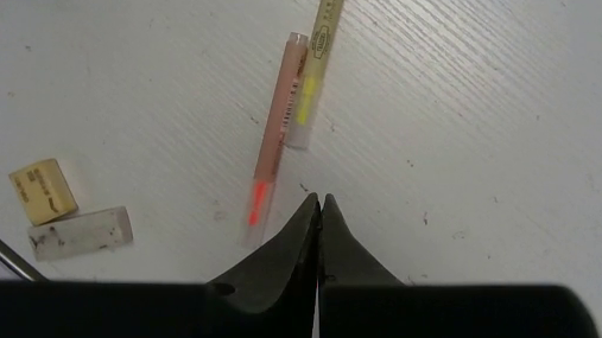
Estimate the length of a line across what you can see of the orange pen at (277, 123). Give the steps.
True span ≈ 12.1 cm
Edge pixels: (249, 245), (298, 34)
Apparent span = √((298 − 249)² + (245 − 34)²) = 217 px
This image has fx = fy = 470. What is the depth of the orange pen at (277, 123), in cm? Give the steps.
Distance from the camera = focal length × true span / apparent span = 470 × 12.1 / 217 = 26.2 cm
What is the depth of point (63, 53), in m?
0.259
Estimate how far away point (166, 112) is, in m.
0.259
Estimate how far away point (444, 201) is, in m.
0.256
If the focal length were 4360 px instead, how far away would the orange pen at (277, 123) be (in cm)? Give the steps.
Distance from the camera = focal length × true span / apparent span = 4360 × 12.1 / 217 = 243.1 cm
